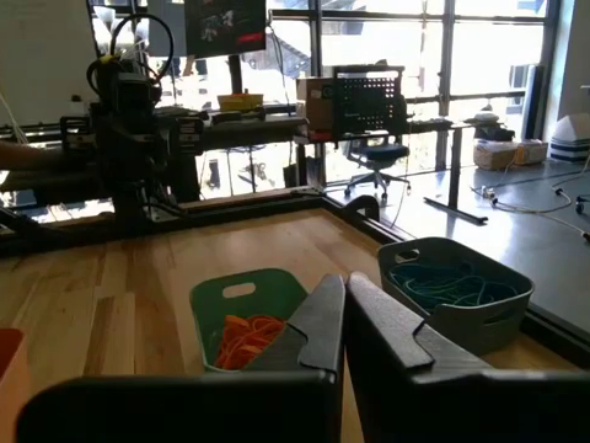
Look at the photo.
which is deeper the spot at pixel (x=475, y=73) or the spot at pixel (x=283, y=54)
the spot at pixel (x=475, y=73)
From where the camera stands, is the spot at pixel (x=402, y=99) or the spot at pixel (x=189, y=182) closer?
the spot at pixel (x=189, y=182)
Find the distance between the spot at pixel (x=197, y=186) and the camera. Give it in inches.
43.4 in
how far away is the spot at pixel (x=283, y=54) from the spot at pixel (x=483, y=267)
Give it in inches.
139.1 in
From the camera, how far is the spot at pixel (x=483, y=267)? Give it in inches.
16.2 in
